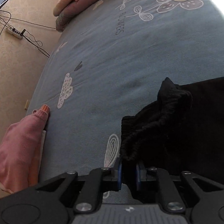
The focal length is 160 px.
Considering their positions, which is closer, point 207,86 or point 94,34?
point 207,86

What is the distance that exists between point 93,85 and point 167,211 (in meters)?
0.366

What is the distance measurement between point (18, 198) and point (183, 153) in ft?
0.562

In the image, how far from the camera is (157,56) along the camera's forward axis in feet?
0.971

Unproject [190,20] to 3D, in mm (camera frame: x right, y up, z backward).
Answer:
(172, 217, -279)

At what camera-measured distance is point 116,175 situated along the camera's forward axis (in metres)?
0.104

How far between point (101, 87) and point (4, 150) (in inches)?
15.98

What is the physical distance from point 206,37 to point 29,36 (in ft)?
5.094

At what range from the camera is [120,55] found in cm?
37.2

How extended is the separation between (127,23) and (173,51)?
226mm

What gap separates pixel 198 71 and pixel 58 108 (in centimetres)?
40.5

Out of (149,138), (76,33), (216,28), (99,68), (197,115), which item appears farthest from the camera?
(76,33)

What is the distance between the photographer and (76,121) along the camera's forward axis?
38.5 cm

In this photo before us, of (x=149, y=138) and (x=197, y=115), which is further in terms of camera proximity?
(x=197, y=115)

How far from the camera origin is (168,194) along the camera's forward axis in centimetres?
6.4

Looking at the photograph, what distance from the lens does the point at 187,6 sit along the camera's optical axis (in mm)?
304

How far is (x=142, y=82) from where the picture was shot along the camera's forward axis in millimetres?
294

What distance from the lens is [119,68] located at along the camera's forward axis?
0.354m

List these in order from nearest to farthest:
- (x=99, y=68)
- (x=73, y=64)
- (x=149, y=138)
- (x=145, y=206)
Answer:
(x=145, y=206)
(x=149, y=138)
(x=99, y=68)
(x=73, y=64)

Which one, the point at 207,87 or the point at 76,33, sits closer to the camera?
the point at 207,87

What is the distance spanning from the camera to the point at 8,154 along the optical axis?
396 millimetres

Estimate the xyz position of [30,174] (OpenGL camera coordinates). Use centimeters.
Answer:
(-24.7, -17.7, -38.5)

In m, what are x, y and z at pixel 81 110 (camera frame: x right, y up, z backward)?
(-0.077, 0.004, -0.388)
